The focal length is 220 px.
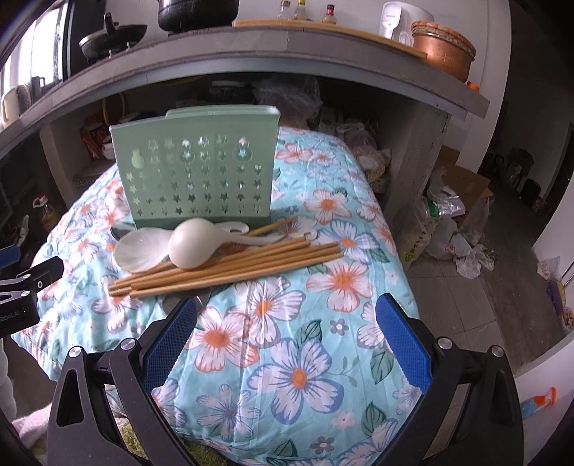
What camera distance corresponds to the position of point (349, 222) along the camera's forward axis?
10.92 inches

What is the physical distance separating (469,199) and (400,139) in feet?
2.243

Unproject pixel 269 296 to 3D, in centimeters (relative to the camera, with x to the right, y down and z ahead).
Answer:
(-1.5, 5.7, 20.7)

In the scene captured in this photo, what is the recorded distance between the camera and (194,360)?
5.99 inches

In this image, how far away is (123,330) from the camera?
0.515 ft

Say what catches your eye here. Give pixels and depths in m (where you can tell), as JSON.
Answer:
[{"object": "concrete counter", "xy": [287, 53], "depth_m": 0.351}, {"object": "mint-green perforated utensil holder", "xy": [197, 168], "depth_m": 0.208}, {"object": "floral cloth", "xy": [287, 322], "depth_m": 0.189}, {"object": "copper bowl", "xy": [445, 50]}]

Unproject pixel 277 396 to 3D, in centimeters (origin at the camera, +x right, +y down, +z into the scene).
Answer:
(-0.5, 12.3, 13.7)

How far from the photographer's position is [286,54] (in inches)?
13.87

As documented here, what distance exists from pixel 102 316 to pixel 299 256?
23.0cm

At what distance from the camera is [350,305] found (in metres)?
0.205

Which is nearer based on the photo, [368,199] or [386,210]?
[368,199]

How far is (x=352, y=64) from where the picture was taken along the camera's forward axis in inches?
14.18

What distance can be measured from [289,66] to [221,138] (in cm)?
37.5

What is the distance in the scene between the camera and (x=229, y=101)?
2.498 ft

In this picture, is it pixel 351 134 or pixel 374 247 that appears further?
pixel 351 134

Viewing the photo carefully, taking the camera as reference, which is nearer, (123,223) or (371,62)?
(123,223)

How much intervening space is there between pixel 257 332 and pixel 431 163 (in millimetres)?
711

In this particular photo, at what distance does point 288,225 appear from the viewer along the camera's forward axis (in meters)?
0.278
